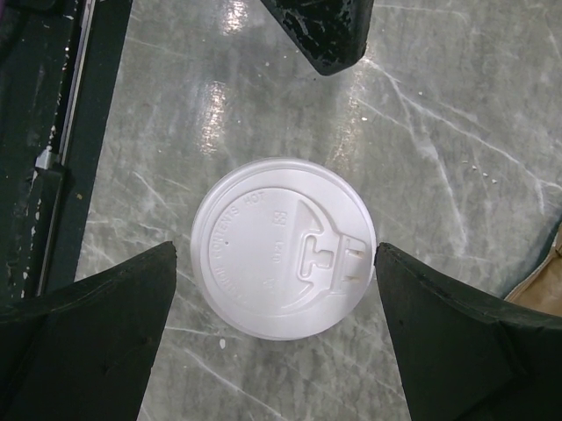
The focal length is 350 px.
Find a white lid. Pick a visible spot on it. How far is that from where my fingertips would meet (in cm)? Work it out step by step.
Where the fingertips would meet: pixel (275, 251), depth ≈ 14.9 cm
White lid: pixel (284, 241), depth ≈ 15.8 cm
Forward = object depth − fingertip depth = 15.8 − 14.9 = 0.9 cm
Right of the fingertips ≈ 0.4 cm
Down from the fingertips ≈ -0.3 cm
Distance = √(forward² + right² + down²) = √(0.9² + 0.4² + (-0.3)²) = 1.0 cm
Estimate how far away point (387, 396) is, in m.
0.293
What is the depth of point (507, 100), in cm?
27.9
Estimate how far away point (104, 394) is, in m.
0.093
